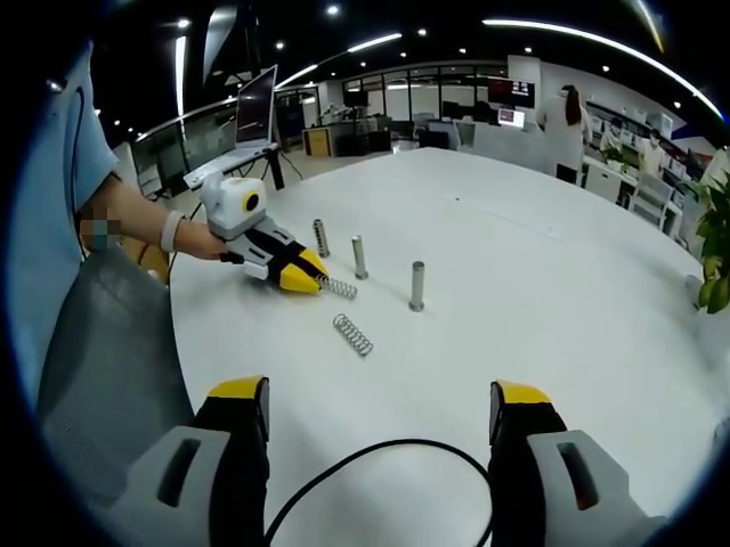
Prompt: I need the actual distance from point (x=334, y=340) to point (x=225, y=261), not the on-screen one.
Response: 0.193 meters

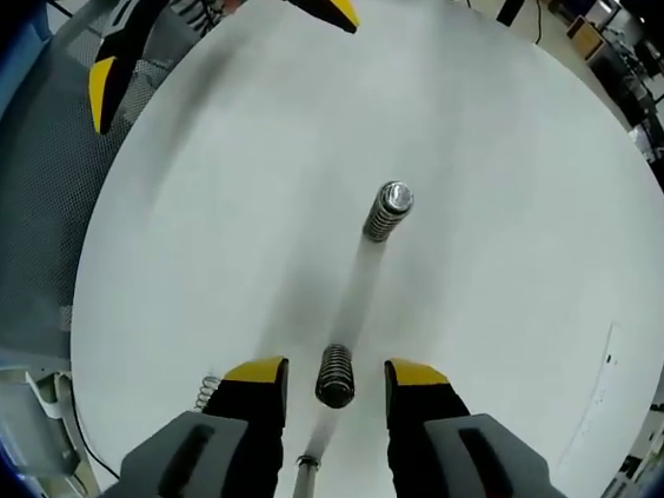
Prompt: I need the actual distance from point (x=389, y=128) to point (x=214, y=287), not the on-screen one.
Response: 0.162 meters

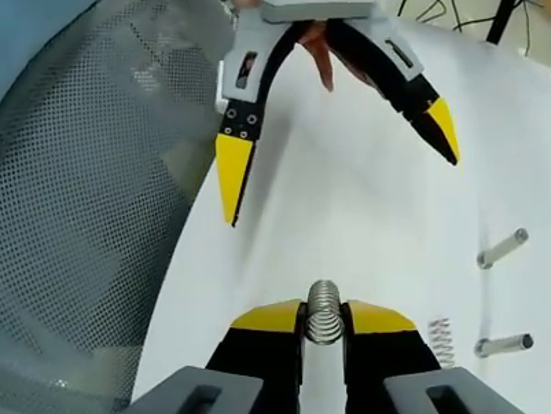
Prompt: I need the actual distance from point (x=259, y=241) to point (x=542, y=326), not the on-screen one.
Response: 0.271 meters

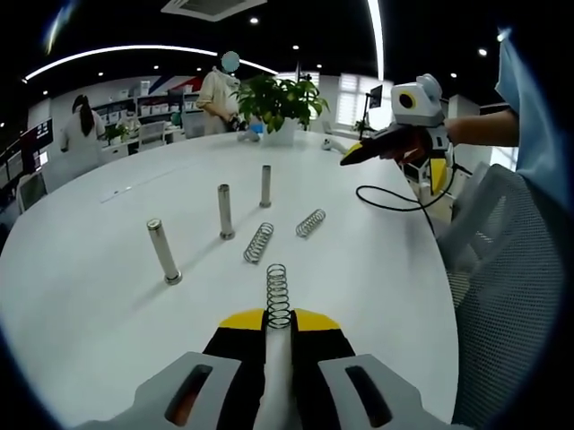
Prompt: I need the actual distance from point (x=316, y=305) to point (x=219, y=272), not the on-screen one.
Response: 0.087 meters

